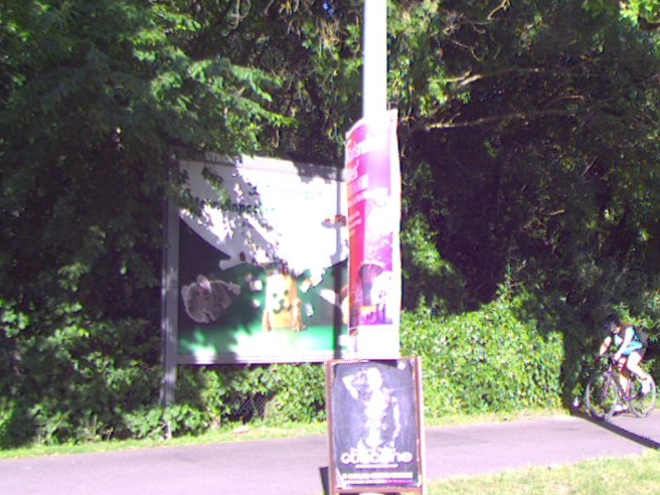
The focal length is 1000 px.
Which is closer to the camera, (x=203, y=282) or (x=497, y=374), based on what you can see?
(x=203, y=282)

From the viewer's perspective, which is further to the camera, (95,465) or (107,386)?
(107,386)

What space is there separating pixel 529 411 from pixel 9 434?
24.7 feet

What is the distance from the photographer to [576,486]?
861 cm

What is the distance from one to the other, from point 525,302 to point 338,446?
10319 mm

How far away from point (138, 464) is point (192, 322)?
14.4 ft

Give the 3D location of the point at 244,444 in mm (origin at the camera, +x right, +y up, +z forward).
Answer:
(-922, -2067, 10816)

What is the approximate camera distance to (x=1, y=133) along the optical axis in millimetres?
12456

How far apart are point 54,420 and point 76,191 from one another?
463 centimetres

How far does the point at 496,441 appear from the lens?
11.6m

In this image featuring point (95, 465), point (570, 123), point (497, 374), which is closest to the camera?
point (95, 465)

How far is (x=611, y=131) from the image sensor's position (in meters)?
17.3

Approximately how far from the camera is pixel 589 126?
740 inches

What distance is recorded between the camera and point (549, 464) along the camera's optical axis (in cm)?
980

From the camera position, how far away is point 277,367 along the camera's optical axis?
14669 mm

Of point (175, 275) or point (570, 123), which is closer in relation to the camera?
point (175, 275)

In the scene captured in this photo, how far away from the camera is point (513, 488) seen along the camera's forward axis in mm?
8641

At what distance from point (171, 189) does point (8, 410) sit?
3206 millimetres

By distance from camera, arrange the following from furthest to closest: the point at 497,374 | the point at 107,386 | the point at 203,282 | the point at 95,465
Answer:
1. the point at 497,374
2. the point at 203,282
3. the point at 107,386
4. the point at 95,465

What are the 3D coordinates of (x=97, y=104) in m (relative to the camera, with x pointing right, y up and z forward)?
(-2.44, 1.43, 10.72)

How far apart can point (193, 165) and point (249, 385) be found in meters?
3.09

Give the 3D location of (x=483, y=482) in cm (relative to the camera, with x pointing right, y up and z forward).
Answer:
(139, -204, 883)

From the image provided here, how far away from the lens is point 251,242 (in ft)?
46.9
